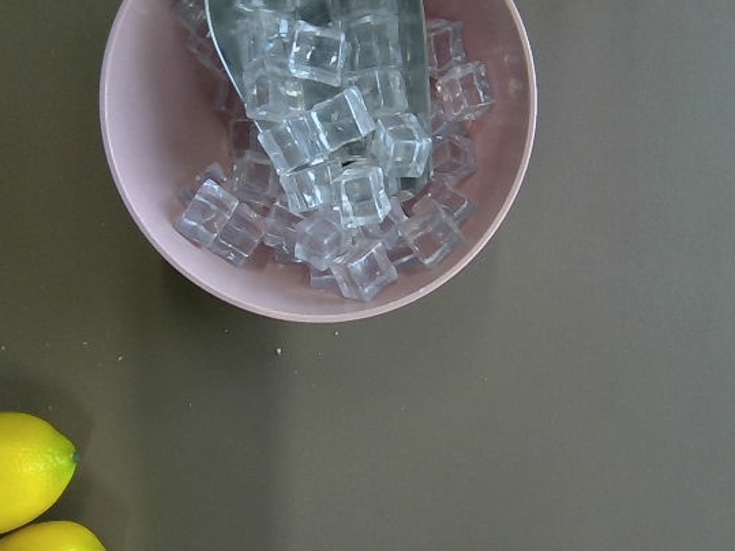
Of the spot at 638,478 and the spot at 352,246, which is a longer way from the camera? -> The spot at 638,478, it's more distant.
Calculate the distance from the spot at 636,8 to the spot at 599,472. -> Roughly 28.2cm.
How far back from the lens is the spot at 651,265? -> 38.3cm or so.
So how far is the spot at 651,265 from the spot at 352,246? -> Roughly 19.5cm.
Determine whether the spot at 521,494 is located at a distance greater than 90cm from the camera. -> Nope.
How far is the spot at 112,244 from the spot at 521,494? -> Somewhere around 29.6cm.
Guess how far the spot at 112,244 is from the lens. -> The depth is 38.8cm.
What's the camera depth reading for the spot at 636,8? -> Estimated at 37.4cm.
